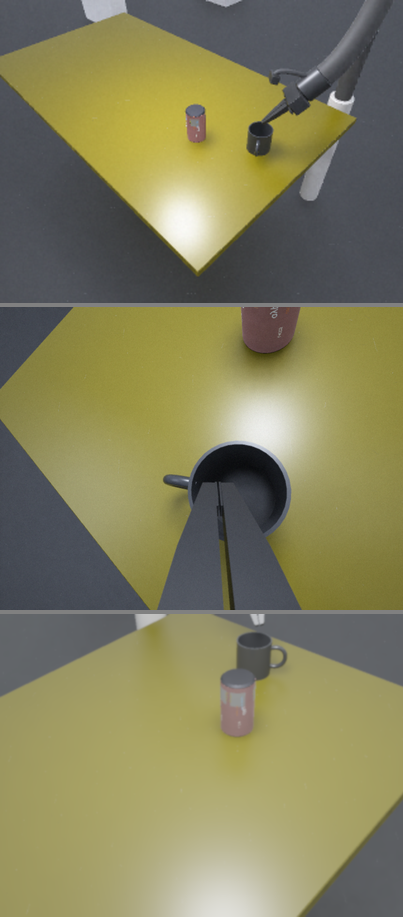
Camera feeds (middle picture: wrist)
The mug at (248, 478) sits 24.3 centimeters from the camera.
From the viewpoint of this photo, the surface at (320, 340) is 26.6 centimeters away.
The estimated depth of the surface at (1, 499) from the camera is 109.9 centimeters.
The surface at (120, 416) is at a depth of 30.7 centimeters.
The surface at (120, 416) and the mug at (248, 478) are 20.1 centimeters apart.
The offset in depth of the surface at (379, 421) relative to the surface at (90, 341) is -12.7 centimeters.
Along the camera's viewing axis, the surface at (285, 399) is 25.8 centimeters out.
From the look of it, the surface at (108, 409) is 31.5 centimeters from the camera.
